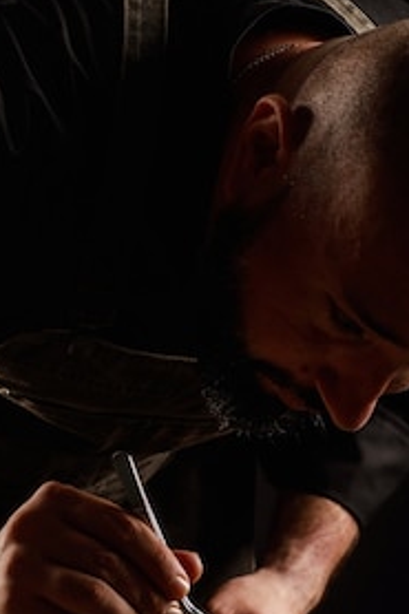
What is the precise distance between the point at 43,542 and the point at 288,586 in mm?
651

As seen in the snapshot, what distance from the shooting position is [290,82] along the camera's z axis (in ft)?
6.78

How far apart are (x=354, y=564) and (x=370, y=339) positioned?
4.92 ft

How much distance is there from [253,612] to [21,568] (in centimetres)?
52

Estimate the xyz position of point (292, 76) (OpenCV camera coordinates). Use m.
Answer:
(0.09, -0.24, 2.07)

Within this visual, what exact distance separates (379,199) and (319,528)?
0.75 m

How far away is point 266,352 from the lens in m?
2.09

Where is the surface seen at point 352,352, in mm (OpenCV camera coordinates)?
(148, 45, 2012)

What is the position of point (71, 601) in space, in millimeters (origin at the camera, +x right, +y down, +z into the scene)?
(-119, 265, 1792)

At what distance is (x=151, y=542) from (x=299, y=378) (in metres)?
0.36

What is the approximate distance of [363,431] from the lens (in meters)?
2.60

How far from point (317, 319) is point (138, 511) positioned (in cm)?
51

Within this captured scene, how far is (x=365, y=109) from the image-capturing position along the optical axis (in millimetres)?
1930

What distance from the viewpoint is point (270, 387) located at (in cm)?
213

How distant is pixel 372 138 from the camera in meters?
1.91

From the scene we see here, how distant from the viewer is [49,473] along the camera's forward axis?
242cm

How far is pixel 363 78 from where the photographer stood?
76.8 inches

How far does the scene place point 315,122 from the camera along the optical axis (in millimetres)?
2001
